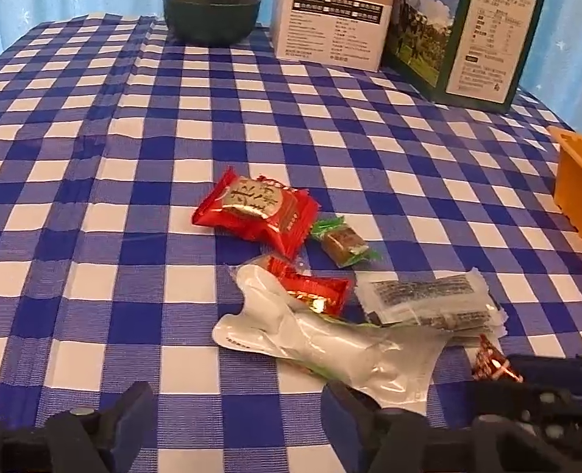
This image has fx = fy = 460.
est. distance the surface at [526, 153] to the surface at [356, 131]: 21 centimetres
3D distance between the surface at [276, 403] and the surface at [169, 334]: 6 centimetres
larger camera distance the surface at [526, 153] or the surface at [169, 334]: the surface at [526, 153]
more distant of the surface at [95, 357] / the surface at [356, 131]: the surface at [356, 131]
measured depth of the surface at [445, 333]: 23 centimetres
